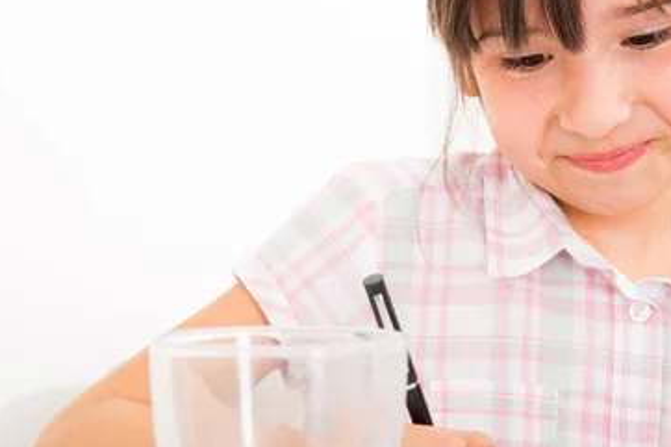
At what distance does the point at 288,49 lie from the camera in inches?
55.8

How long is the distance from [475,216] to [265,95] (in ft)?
1.51

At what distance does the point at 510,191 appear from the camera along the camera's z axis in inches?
38.1

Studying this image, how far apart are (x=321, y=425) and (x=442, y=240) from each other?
1.93 feet

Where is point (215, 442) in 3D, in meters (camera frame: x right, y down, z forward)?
(-0.04, 0.06, 0.39)

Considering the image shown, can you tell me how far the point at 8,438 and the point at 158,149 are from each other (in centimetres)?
30

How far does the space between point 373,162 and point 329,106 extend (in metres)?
0.47

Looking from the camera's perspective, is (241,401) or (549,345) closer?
(241,401)

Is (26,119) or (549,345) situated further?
(26,119)

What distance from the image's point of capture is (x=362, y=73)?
1538 mm

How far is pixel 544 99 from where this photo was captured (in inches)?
31.8

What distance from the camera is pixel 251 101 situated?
4.47ft

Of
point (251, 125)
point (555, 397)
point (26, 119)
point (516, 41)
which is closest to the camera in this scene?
point (516, 41)

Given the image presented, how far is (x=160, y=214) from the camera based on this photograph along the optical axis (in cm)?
125

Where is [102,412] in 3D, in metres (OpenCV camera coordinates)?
(-0.14, 0.11, 0.78)

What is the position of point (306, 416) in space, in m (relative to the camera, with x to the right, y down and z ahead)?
(-0.01, 0.06, 0.39)

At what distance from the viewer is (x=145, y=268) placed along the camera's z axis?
48.8 inches

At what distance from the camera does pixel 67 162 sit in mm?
1141

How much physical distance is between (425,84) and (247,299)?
2.61 feet

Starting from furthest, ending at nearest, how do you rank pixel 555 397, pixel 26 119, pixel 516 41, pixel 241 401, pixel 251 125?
pixel 251 125 → pixel 26 119 → pixel 555 397 → pixel 516 41 → pixel 241 401

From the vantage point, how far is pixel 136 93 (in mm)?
1212

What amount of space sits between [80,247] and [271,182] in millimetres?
295

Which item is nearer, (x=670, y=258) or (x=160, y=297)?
(x=670, y=258)
